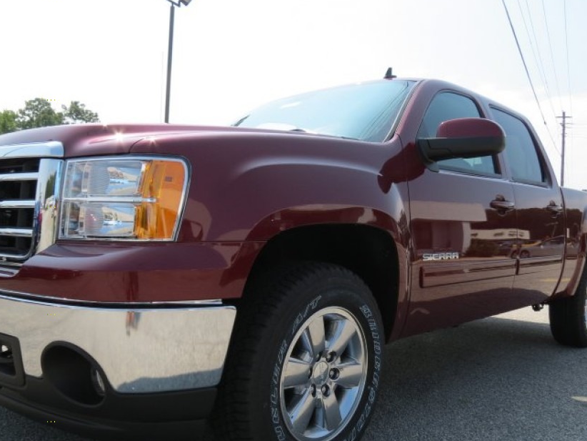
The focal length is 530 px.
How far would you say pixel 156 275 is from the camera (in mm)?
1543

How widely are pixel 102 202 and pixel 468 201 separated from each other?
1904 mm

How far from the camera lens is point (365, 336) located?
220cm

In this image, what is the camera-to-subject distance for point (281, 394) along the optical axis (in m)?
1.86

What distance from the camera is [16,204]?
1.79 m

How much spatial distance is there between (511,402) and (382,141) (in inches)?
67.9

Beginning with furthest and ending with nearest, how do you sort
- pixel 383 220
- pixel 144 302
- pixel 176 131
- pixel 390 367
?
pixel 390 367 → pixel 383 220 → pixel 176 131 → pixel 144 302

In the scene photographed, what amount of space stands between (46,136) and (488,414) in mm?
2503

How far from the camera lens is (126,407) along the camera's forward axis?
156 cm

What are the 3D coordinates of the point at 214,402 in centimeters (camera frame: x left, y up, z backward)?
(26, -61, -175)

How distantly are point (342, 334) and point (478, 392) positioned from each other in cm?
153

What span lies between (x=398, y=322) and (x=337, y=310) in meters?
0.51

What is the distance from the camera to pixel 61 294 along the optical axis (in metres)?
1.55

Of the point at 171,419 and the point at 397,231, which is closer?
the point at 171,419

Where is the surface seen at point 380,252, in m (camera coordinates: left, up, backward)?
(-0.39, -0.14, -2.40)

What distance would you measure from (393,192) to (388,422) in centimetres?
116

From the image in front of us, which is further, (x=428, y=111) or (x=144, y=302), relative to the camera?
(x=428, y=111)

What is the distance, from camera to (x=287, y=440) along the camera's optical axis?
188 centimetres

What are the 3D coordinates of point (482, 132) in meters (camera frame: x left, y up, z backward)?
(-0.88, 0.41, -2.53)

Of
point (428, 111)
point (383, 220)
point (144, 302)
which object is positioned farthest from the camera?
point (428, 111)

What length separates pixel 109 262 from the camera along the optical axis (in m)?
1.52

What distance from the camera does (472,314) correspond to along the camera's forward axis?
305cm

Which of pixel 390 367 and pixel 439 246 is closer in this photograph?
pixel 439 246
